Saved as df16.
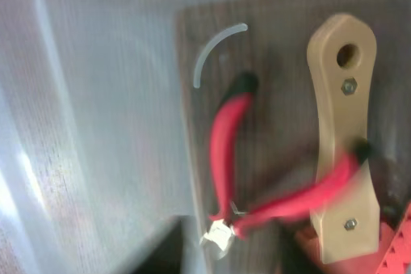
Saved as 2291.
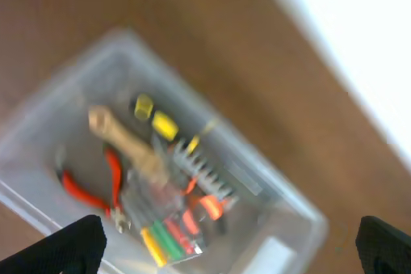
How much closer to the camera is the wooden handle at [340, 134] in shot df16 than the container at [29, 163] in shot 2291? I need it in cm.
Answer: 19.6 cm.
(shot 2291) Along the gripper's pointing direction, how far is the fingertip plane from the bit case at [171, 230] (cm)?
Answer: Around 19.3 cm.
